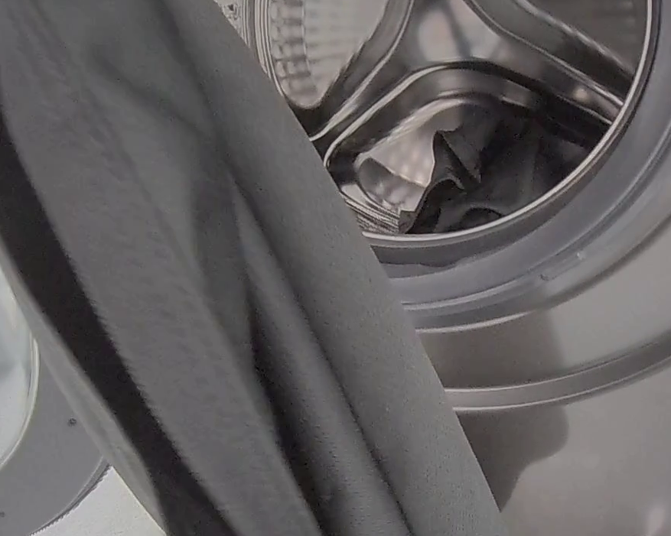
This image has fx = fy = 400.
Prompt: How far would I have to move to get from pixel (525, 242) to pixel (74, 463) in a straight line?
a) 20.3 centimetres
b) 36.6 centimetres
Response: b) 36.6 centimetres

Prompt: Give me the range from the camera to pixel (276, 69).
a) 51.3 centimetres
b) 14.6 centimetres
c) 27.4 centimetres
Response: a) 51.3 centimetres

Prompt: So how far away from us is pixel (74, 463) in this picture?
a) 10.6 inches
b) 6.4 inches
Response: a) 10.6 inches

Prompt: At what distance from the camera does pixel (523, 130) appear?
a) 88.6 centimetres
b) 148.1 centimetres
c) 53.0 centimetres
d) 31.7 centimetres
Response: d) 31.7 centimetres

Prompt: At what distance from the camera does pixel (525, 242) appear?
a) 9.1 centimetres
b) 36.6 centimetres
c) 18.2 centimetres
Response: c) 18.2 centimetres

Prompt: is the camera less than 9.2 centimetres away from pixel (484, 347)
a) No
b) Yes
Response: a) No

